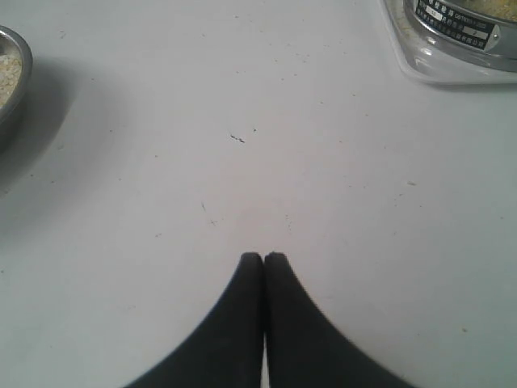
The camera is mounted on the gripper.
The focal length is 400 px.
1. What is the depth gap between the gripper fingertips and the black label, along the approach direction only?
It's 26.8 cm.
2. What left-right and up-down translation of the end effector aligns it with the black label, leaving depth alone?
Approximately 18.0 cm right and 6.8 cm up.
